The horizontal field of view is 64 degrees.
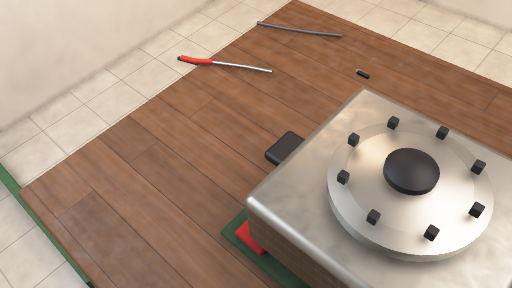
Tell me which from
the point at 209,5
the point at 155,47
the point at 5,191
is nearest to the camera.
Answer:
the point at 5,191

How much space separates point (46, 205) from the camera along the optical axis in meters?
1.235

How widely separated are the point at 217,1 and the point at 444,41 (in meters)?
1.783

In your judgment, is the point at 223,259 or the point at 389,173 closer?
the point at 389,173

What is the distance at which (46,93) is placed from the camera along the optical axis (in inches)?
105.36

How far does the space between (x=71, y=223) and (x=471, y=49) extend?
2.695 meters

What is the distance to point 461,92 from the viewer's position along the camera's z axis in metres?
1.411

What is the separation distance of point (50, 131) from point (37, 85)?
12.51 inches

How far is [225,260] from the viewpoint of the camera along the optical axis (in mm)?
1081

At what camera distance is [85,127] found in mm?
2556

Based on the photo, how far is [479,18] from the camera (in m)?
2.939

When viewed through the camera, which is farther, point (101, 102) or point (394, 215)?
point (101, 102)

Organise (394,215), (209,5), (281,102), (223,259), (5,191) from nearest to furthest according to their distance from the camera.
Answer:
1. (394,215)
2. (223,259)
3. (281,102)
4. (5,191)
5. (209,5)

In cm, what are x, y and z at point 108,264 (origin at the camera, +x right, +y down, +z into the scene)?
(-39.8, 32.5, 109.8)

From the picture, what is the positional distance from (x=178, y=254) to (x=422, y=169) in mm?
662

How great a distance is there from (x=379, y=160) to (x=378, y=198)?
0.096m

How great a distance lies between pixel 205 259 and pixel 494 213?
27.41 inches

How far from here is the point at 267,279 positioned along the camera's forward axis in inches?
40.97

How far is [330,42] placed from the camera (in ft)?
5.381

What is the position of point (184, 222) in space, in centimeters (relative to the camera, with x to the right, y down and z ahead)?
(-20.4, 22.4, 116.3)

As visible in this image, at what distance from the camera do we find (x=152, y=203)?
1212 millimetres

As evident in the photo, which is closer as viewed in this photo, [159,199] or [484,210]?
[484,210]

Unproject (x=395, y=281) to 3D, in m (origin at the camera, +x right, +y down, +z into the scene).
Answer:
(0.268, 0.264, 0.781)
